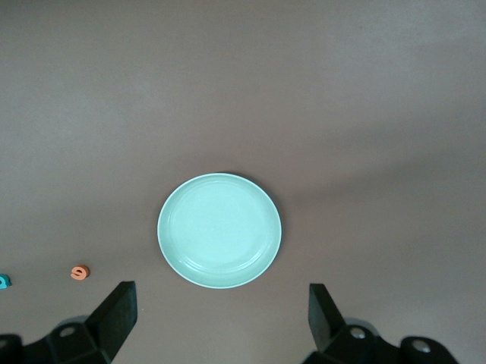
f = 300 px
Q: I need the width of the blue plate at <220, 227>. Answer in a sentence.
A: Side to side, the width of the blue plate at <220, 227> is about 19.9cm.
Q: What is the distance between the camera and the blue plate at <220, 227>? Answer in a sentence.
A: The scene depth at the blue plate at <220, 227> is 49.0cm.
